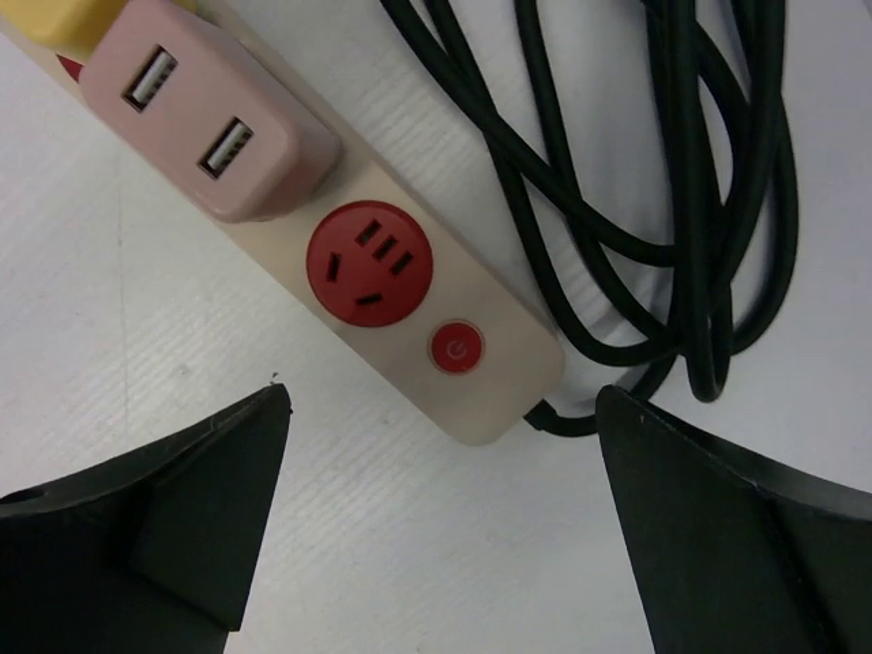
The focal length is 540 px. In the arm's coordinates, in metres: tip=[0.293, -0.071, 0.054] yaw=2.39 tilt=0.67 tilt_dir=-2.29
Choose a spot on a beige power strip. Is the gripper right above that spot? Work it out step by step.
Beige power strip: pixel (470, 327)
Spot straight below the gripper: (444, 380)
Gap right in the picture ≈ 0.008 m
Gap up in the picture ≈ 0.017 m
Picture right, in the arm's axes = (cos(yaw), sin(yaw)) = (cos(2.39), sin(2.39)) = (-0.731, 0.683)
Picture up, in the arm's axes = (-sin(yaw), cos(yaw)) = (-0.683, -0.731)
Move = gap right × picture right + gap up × picture up = 0.008 × (-0.731, 0.683) + 0.017 × (-0.683, -0.731) = (-0.017, -0.007) m
Target = tip + move = (0.293, -0.071) + (-0.017, -0.007) = (0.276, -0.078) m
Distance to move = √((-0.017)² + (-0.007)²) = 0.018 m
Lined up (within 0.02 m)? 0.018 < 0.02, so yes
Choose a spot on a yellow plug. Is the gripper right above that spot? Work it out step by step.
Yellow plug: pixel (71, 27)
Spot straight below the gripper: (444, 380)
Gap right in the picture ≈ -0.069 m
Gap up in the picture ≈ 0.085 m
Picture right, in the arm's axes = (cos(yaw), sin(yaw)) = (cos(2.39), sin(2.39)) = (-0.731, 0.683)
Picture up, in the arm's axes = (-sin(yaw), cos(yaw)) = (-0.683, -0.731)
Move = gap right × picture right + gap up × picture up = -0.069 × (-0.731, 0.683) + 0.085 × (-0.683, -0.731) = (-0.008, -0.109) m
Target = tip + move = (0.293, -0.071) + (-0.008, -0.109) = (0.285, -0.180) m
Distance to move = √((-0.008)² + (-0.109)²) = 0.109 m
Lined up (within 0.02 m)? 0.109 ≥ 0.02, so no
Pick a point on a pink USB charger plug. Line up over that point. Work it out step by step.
Pink USB charger plug: pixel (180, 89)
Spot straight below the gripper: (444, 380)
Gap right in the picture ≈ -0.048 m
Gap up in the picture ≈ 0.074 m
Picture right, in the arm's axes = (cos(yaw), sin(yaw)) = (cos(2.39), sin(2.39)) = (-0.731, 0.683)
Picture up, in the arm's axes = (-sin(yaw), cos(yaw)) = (-0.683, -0.731)
Move = gap right × picture right + gap up × picture up = -0.048 × (-0.731, 0.683) + 0.074 × (-0.683, -0.731) = (-0.015, -0.087) m
Target = tip + move = (0.293, -0.071) + (-0.015, -0.087) = (0.278, -0.158) m
Distance to move = √((-0.015)² + (-0.087)²) = 0.088 m
Lined up before the move (within 0.02 m)? 0.088 ≥ 0.02, so no
